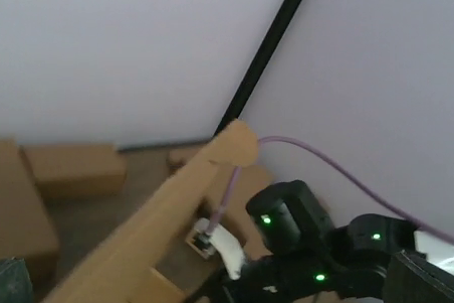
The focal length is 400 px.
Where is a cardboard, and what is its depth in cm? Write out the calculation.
Pixel: (66, 170)
Opposite edges: (31, 172), (126, 170)
Size in the image = √((126 - 31)² + (172 - 170)²) = 95 px
Real size ≈ 17.9 cm
Distance from the camera = focal length × real size / size in the image = 400 × 17.9 / 95 = 75.4 cm
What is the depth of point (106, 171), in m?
0.770
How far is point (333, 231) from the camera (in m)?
0.434
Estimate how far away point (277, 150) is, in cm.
103.8
